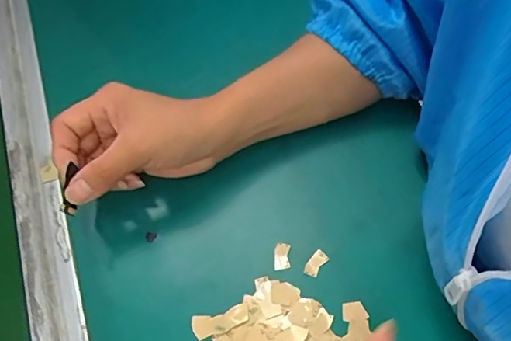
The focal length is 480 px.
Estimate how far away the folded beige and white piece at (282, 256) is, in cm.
35.2
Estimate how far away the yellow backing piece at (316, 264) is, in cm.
35.0
